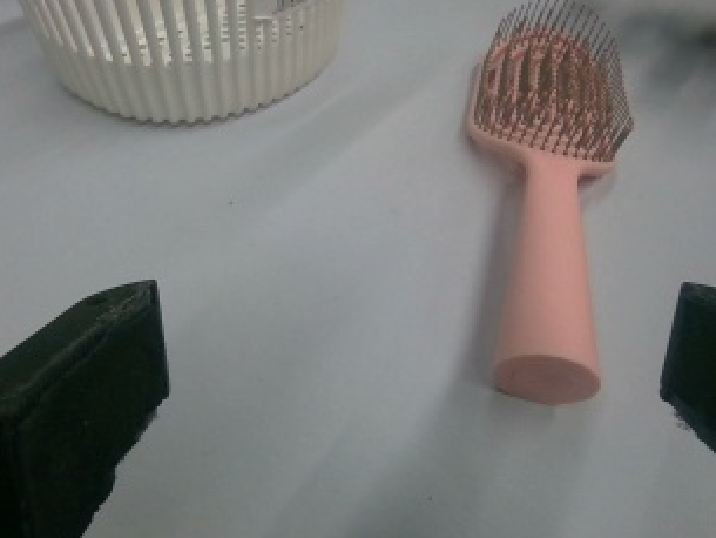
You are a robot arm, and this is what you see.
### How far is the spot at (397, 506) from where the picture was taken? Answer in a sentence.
Relative to the camera, the spot at (397, 506) sits at a depth of 143 millimeters.

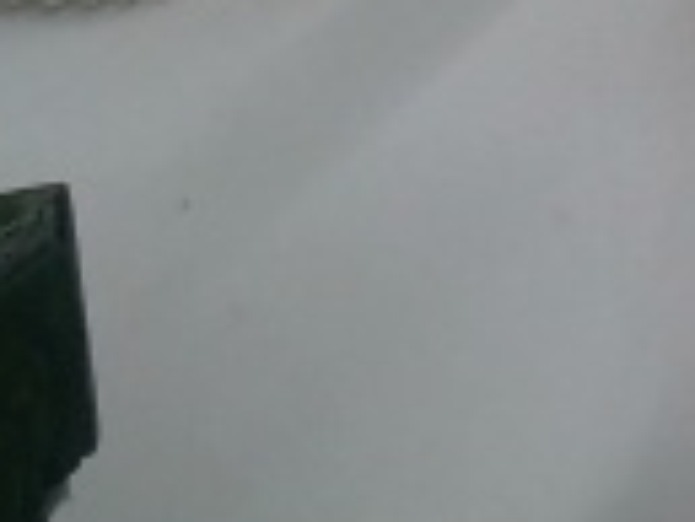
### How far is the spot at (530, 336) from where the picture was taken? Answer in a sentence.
Relative to the camera, the spot at (530, 336) sits at a depth of 198 millimeters.

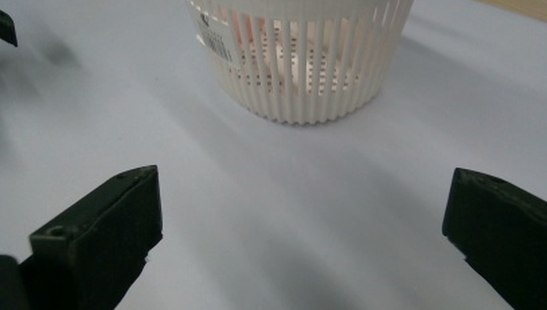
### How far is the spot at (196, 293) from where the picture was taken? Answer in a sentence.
Relative to the camera, the spot at (196, 293) sits at a depth of 152 millimeters.

